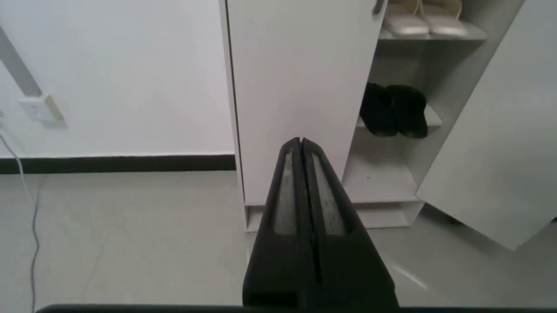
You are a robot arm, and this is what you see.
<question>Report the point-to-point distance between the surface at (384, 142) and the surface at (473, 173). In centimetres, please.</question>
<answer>30.4 cm</answer>
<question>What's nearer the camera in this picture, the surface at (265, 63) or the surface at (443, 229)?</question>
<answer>The surface at (265, 63)</answer>
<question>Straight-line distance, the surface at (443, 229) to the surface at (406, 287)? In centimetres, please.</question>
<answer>23.8 cm</answer>
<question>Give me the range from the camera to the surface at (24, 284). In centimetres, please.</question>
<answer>70.6 cm</answer>
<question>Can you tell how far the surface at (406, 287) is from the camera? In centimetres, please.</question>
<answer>71.8 cm</answer>
